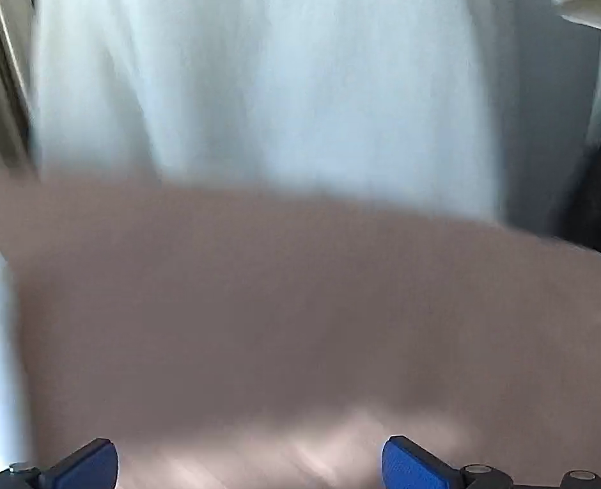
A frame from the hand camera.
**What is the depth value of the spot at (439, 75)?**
Close to 606 millimeters.

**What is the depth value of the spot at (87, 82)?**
Close to 776 millimeters.

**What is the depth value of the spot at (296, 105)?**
Close to 679 millimeters.

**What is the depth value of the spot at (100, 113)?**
Close to 801 millimeters.

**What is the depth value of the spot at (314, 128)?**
Close to 681 millimeters.

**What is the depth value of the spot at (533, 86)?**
Close to 657 millimeters.

